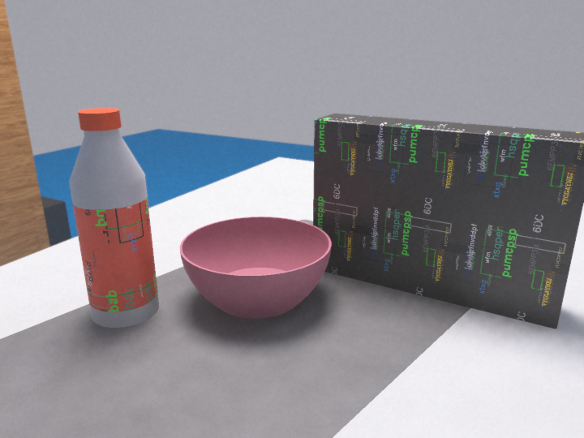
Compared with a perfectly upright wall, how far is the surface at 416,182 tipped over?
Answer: Approximately 0 deg.
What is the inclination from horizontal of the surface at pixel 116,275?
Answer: Approximately 90 deg.
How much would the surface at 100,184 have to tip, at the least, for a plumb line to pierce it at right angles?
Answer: Approximately 68 deg.
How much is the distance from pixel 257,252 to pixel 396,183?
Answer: Approximately 159mm.
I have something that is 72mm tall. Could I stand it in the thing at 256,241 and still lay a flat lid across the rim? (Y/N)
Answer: N.
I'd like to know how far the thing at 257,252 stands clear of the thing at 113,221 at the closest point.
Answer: Approximately 22mm.
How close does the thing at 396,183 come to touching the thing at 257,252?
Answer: Approximately 11mm.
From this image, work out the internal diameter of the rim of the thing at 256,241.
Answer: Approximately 131mm.
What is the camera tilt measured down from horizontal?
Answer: Approximately 20 deg.
